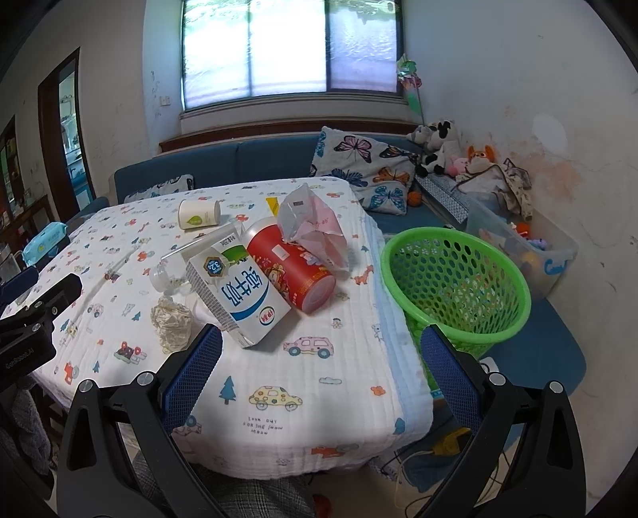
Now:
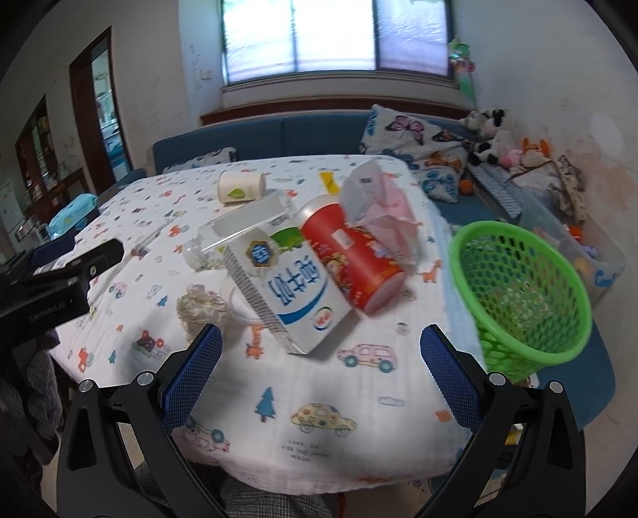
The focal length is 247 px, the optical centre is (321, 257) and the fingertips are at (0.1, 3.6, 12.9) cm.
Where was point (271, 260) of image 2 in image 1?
[222, 271]
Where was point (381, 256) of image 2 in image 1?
[311, 264]
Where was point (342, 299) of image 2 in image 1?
[282, 300]
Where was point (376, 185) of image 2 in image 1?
[307, 206]
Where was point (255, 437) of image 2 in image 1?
[221, 417]
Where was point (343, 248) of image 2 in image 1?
[280, 260]
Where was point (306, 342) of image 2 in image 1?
[254, 335]
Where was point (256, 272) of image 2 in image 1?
[211, 280]
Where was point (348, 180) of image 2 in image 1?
[283, 204]
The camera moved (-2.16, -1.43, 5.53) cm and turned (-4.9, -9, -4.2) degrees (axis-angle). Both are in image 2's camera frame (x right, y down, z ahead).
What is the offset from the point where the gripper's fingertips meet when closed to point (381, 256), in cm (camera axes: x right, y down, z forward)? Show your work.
Match in image 1: (311, 264)
Lens distortion: small
Without the rotation = (311, 264) rotated by (4.9, 9, 4.2) degrees = (350, 243)
Parallax in x = 350 - 381 = -31 px
Pixels from centre = 350 - 321 = 29 px
Depth = (focal length × move right - pixels from centre × move ahead) / parallax = (247 × (-2.16) - 29 × 5.53) / (-31) = (-533.52 - 160.37) / (-31) = -693.89 / (-31) = 22.4 cm
Right of the camera ≈ 5.6 cm
Down from the camera ≈ -0.1 cm
From the fingertips = (right, down, depth) - fingertips = (5.6, -0.1, 22.4) - (0.1, 3.6, 12.9) = (5.5, -3.7, 9.5) cm
Is that point where the fingertips would close? no
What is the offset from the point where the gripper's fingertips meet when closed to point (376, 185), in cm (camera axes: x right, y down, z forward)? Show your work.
Match in image 1: (307, 206)
Lens distortion: too large to triangulate
Depth by eye ≈ 24.5 cm
Right of the camera ≈ 5.8 cm
Down from the camera ≈ -7.5 cm
From the fingertips = (right, down, depth) - fingertips = (5.8, -7.5, 24.5) - (0.1, 3.6, 12.9) = (5.7, -11.1, 11.6) cm
Is that point where the fingertips would close? no
